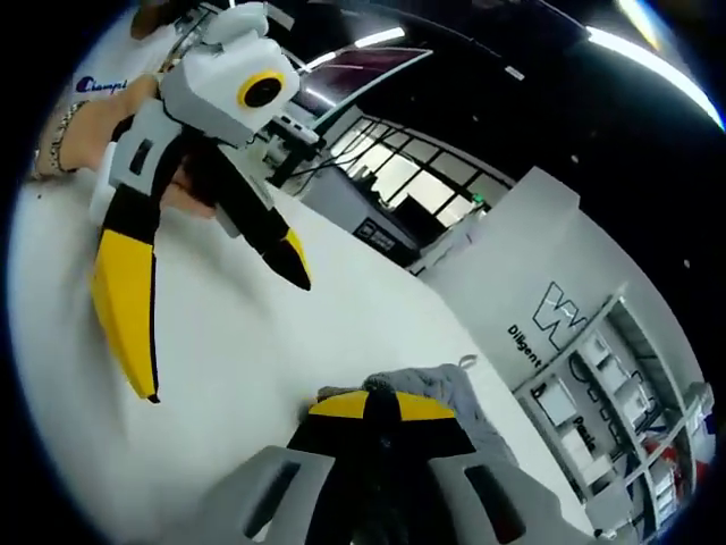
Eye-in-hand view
Let me know the depth of the spot at pixel x=253, y=414.
(a) 0.03 metres
(b) 0.11 metres
(c) 0.06 metres
=> (b) 0.11 metres
The spot at pixel x=253, y=414 and the spot at pixel x=403, y=175: distance?
(a) 11.82 metres
(b) 4.82 metres
(c) 18.50 metres
(d) 7.55 metres
=> (b) 4.82 metres
Which is further off, the spot at pixel x=378, y=156 or the spot at pixel x=264, y=106?
(a) the spot at pixel x=378, y=156
(b) the spot at pixel x=264, y=106
=> (a) the spot at pixel x=378, y=156
